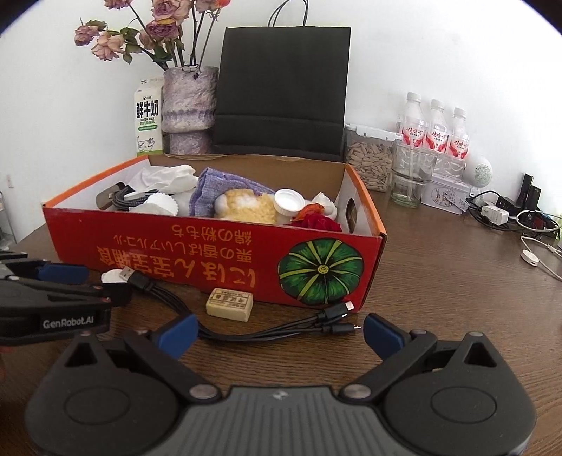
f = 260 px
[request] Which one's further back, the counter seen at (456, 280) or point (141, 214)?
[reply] That would be the counter seen at (456, 280).
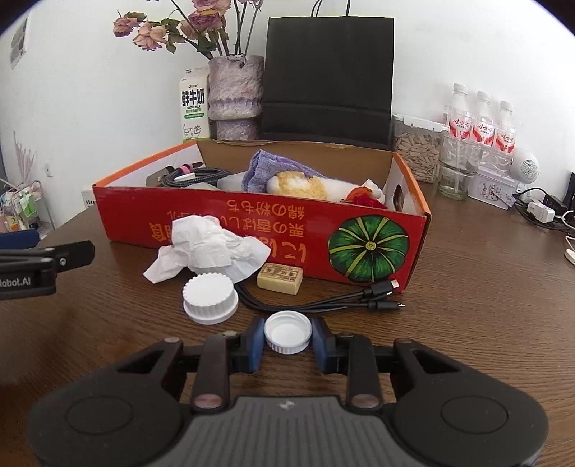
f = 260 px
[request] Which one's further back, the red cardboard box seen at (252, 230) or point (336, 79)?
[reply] That would be point (336, 79).
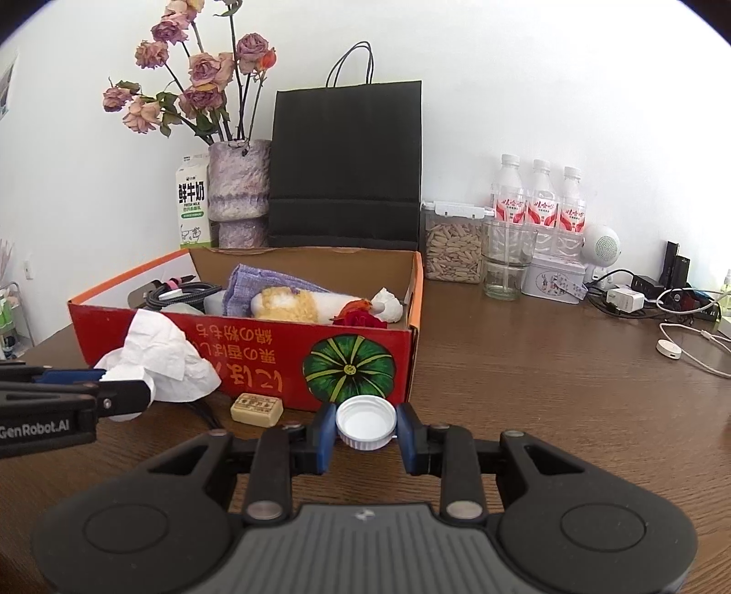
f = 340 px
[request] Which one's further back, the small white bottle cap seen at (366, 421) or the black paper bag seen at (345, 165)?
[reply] That would be the black paper bag.
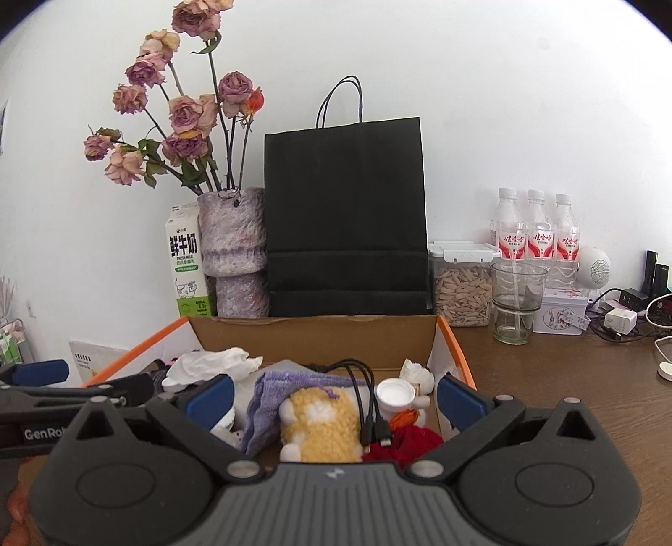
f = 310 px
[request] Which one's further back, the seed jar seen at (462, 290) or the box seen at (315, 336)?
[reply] That would be the seed jar.
